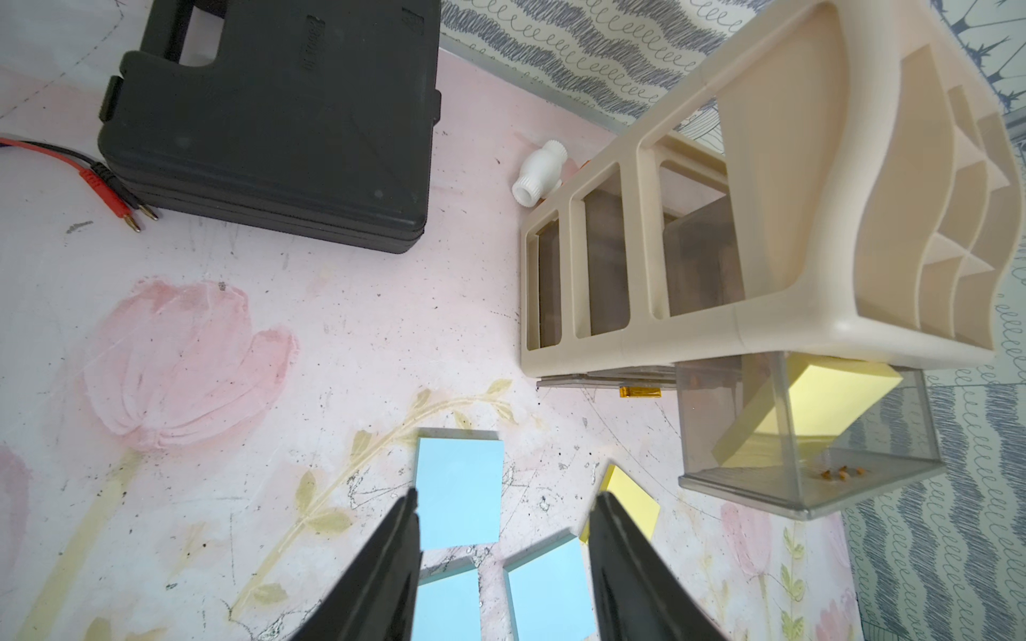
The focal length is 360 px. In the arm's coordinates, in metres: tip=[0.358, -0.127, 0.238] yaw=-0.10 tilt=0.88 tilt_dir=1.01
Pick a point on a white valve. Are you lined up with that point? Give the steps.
White valve: pixel (539, 181)
Where the gripper would land, going straight down: (374, 457)
Offset right in the picture ≈ 0.133 m
Offset up in the picture ≈ 0.253 m
Picture right, in the arm's axes = (cos(yaw), sin(yaw)) = (cos(-0.10), sin(-0.10)) = (0.995, -0.100)
Picture up, in the arm's axes = (-sin(yaw), cos(yaw)) = (0.100, 0.995)
Move = offset right * picture right + offset up * picture up = 0.133 * (0.995, -0.100) + 0.253 * (0.100, 0.995) = (0.158, 0.238) m
Target = tip + move = (0.358, -0.127) + (0.158, 0.238) = (0.516, 0.111) m
Distance to move = sqrt(0.158^2 + 0.238^2) = 0.286 m
Lined up (within 0.02 m)? 0.286 >= 0.02, so no
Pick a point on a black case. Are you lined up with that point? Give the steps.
Black case: pixel (283, 139)
Where the gripper would land, going straight down: (374, 457)
Offset right in the picture ≈ -0.088 m
Offset up in the picture ≈ 0.191 m
Picture right, in the arm's axes = (cos(yaw), sin(yaw)) = (cos(-0.10), sin(-0.10)) = (0.995, -0.100)
Picture up, in the arm's axes = (-sin(yaw), cos(yaw)) = (0.100, 0.995)
Move = offset right * picture right + offset up * picture up = -0.088 * (0.995, -0.100) + 0.191 * (0.100, 0.995) = (-0.068, 0.199) m
Target = tip + move = (0.358, -0.127) + (-0.068, 0.199) = (0.290, 0.072) m
Distance to move = sqrt((-0.068)^2 + 0.199^2) = 0.210 m
Lined up (within 0.02 m)? 0.210 >= 0.02, so no
